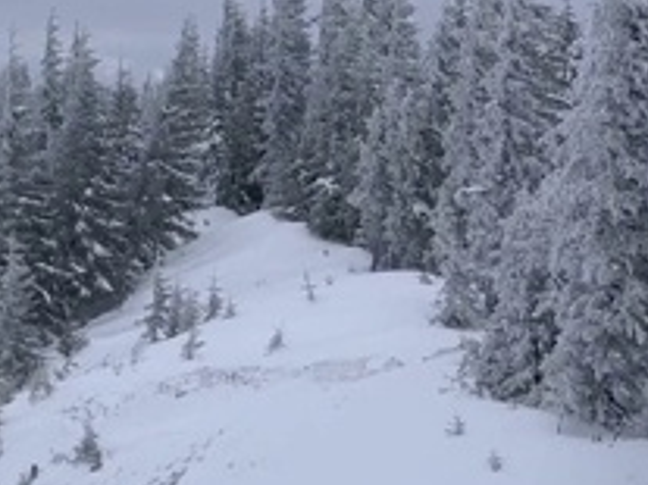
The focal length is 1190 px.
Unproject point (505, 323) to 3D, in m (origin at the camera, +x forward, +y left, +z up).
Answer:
(25.70, -3.93, -1.76)

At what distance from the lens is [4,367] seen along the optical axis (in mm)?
49427

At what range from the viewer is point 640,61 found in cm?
2183

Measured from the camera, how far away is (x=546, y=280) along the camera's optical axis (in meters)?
25.5

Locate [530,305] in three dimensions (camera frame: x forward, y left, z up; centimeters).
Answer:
(2522, -439, -134)

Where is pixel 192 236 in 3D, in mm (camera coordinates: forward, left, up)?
(72024, 7439, 458)

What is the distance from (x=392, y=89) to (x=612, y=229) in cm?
3623

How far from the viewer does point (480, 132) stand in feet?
127

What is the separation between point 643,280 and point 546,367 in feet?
8.12

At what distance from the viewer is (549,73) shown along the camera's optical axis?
142ft

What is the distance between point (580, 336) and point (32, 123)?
176 feet

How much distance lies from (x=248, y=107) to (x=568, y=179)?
60.2 m

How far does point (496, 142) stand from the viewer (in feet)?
121

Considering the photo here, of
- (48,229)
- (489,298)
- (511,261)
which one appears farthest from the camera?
(48,229)

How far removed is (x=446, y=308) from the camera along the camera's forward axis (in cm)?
3448

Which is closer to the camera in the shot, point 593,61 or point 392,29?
point 593,61

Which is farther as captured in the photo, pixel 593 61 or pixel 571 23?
pixel 571 23

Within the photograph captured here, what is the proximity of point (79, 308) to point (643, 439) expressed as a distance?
4629cm

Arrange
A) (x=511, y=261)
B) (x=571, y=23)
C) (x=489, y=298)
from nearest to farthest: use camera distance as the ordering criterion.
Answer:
(x=511, y=261), (x=489, y=298), (x=571, y=23)

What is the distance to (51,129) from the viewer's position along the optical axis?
233ft

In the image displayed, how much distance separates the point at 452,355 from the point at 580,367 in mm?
7809

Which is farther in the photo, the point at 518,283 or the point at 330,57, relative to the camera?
the point at 330,57

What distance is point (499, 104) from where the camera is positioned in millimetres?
37455
